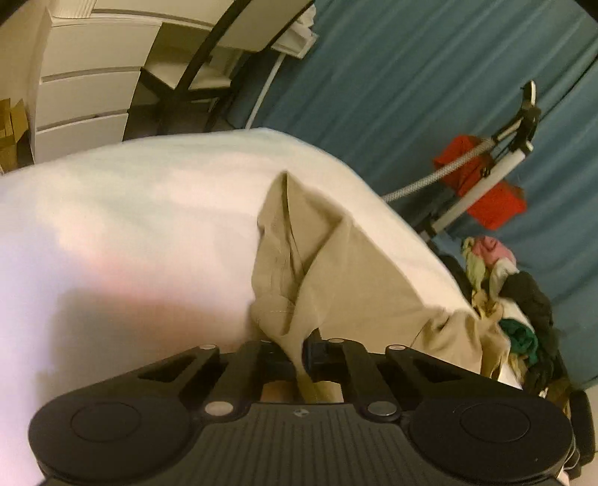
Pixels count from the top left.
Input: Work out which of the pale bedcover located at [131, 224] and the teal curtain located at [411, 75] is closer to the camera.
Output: pale bedcover
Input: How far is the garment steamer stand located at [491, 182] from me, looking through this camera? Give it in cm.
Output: 66.1
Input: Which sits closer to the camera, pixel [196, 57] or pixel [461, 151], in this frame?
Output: pixel [196, 57]
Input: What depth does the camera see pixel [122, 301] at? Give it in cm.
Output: 12.8
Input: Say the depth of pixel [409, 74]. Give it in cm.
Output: 103.8
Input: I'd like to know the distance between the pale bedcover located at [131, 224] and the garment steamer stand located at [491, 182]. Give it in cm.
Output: 86.7
